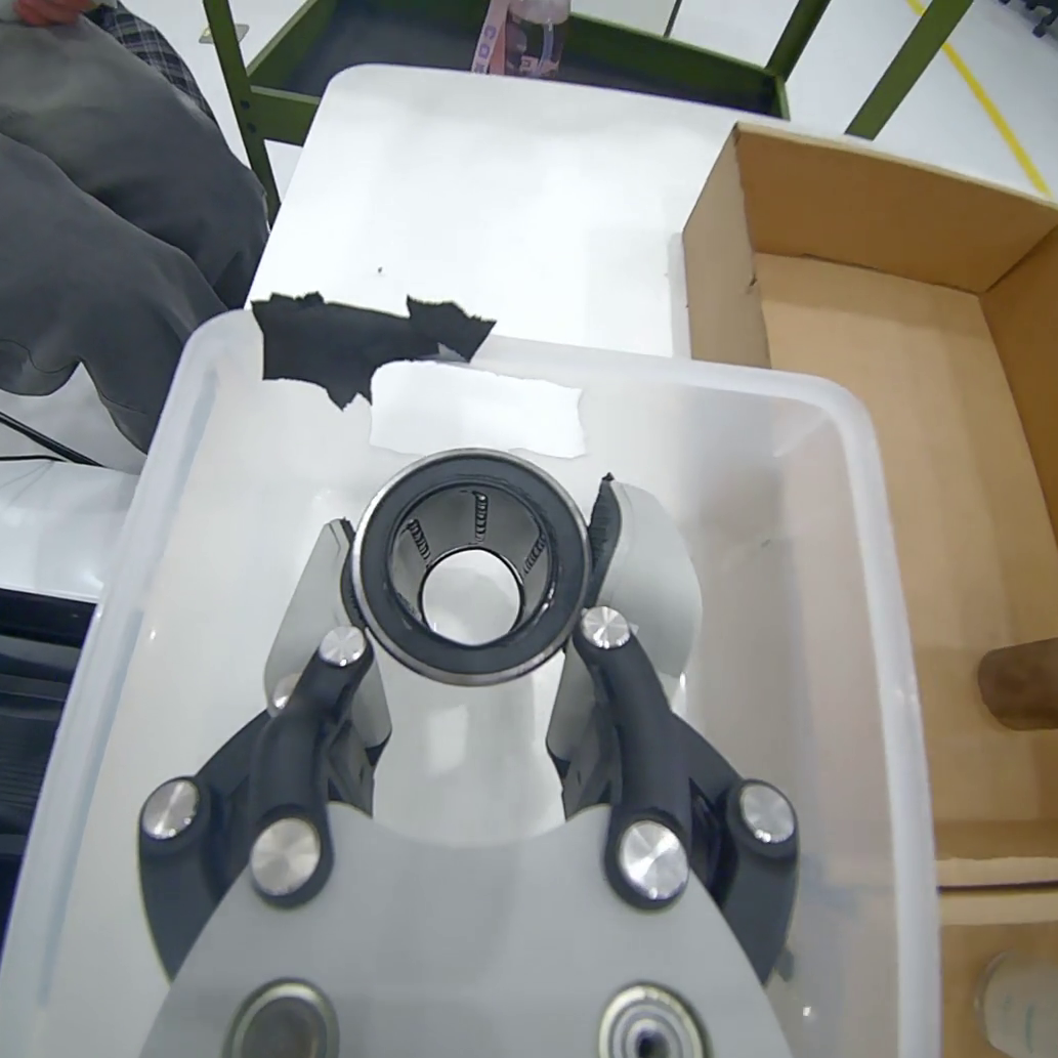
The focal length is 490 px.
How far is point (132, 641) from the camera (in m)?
0.112
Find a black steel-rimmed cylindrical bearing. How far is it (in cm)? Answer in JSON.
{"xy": [391, 539], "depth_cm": 10.6}
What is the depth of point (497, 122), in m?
0.323
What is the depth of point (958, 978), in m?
0.166
